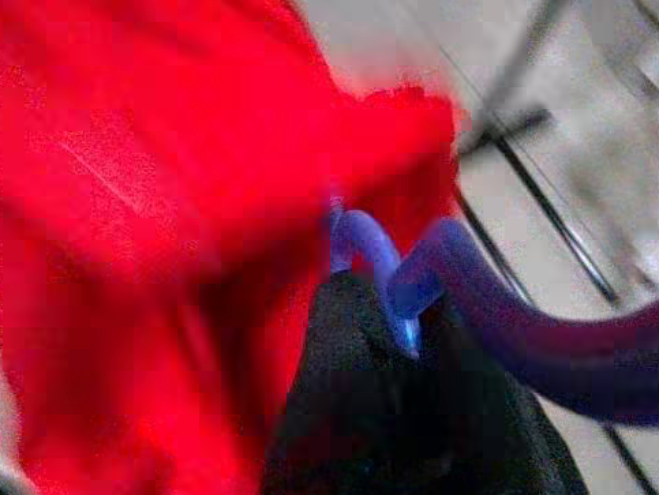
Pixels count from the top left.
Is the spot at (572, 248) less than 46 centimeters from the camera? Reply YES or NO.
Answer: NO
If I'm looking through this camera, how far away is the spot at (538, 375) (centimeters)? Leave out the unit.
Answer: 6.1
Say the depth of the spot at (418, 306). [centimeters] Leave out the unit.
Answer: 7.3
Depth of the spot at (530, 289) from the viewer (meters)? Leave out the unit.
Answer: 0.813
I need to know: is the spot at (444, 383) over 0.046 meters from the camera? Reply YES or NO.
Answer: YES
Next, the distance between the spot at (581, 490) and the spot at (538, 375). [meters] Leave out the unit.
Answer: 0.017
